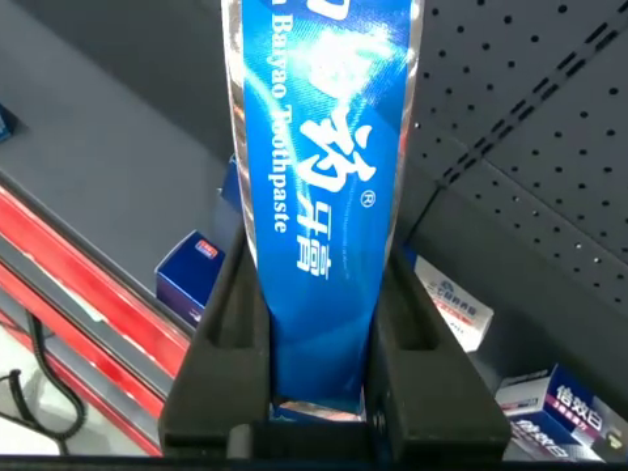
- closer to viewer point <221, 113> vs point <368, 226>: point <368, 226>
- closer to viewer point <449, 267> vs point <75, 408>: point <449, 267>
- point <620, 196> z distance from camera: 39.6 centimeters
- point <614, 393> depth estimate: 42.4 centimeters
